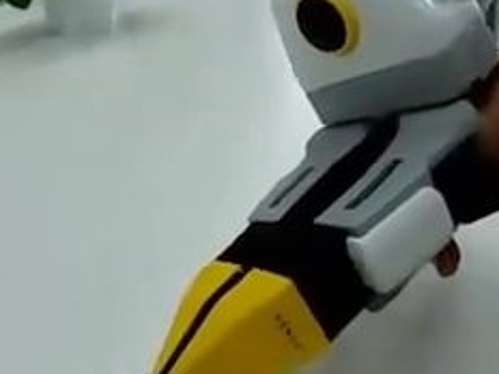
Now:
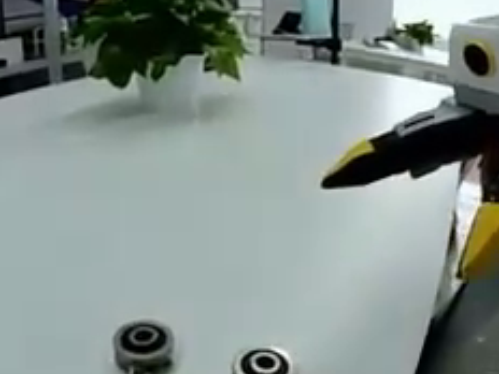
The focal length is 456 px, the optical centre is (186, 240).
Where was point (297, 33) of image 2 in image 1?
out of view
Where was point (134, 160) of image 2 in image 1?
[50, 93]
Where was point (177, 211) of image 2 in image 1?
[128, 160]
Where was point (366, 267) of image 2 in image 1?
hidden
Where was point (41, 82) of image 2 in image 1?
out of view
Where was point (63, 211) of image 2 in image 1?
out of view
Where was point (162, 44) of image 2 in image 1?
out of view
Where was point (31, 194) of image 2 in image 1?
out of view
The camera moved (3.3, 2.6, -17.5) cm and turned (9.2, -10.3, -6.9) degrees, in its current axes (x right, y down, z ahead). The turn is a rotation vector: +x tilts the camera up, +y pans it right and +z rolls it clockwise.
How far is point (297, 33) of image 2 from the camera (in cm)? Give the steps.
Match in image 1: out of view, so can't triangulate
Depth by eye ≈ 202.1 cm
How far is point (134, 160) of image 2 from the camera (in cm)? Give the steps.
Match in image 1: (50, 93)
Lens distortion: too large to triangulate
Depth by eye ≈ 68.3 cm
